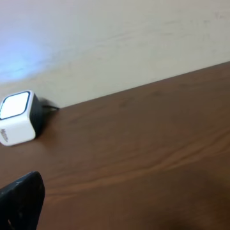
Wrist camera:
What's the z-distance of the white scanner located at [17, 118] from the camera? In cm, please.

50.7

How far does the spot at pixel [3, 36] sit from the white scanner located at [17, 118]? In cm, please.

20.9

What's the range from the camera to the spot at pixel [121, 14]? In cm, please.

51.3

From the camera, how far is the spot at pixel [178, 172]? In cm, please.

30.0

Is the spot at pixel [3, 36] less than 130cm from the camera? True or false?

True.

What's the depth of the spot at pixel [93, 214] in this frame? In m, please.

0.292

